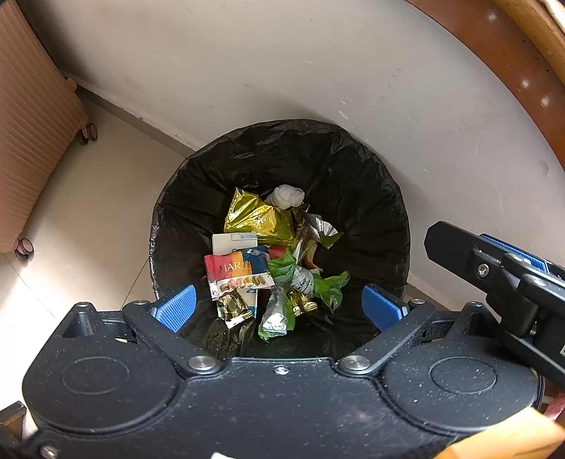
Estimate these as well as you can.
* **can see the colourful snack packet:** true
* **closest between the white crumpled tissue and point 344,105:** point 344,105
* **pixel of the gold foil wrapper:** 254,217
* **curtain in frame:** false
